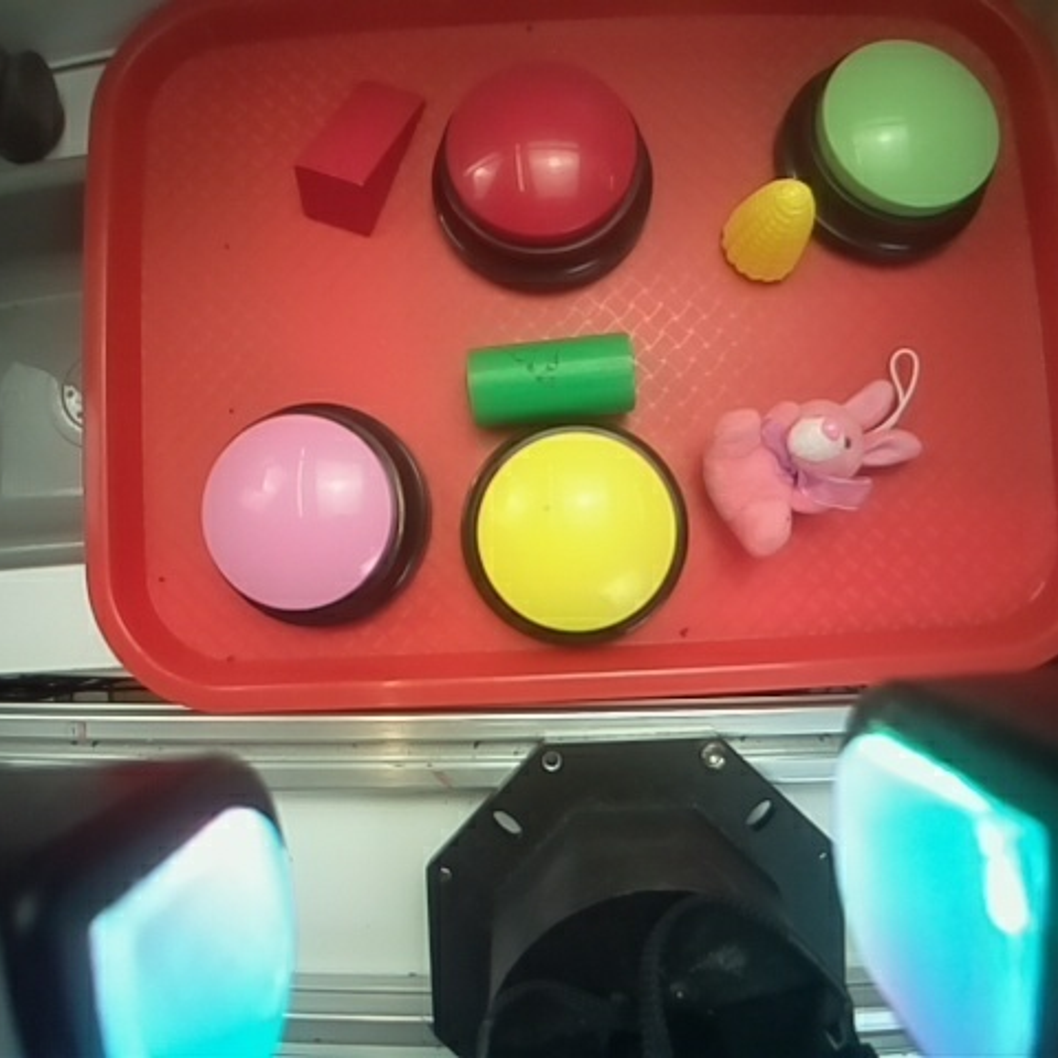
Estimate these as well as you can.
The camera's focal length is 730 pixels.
- camera-to-green button at (902, 137) distance: 0.27 metres
- width of the red block at (358, 157): 0.03 metres
- object width the green cylinder at (549, 380): 0.03 metres
- the yellow button at (576, 530) z distance from camera: 0.27 metres
- the red button at (541, 166) width: 0.08 metres
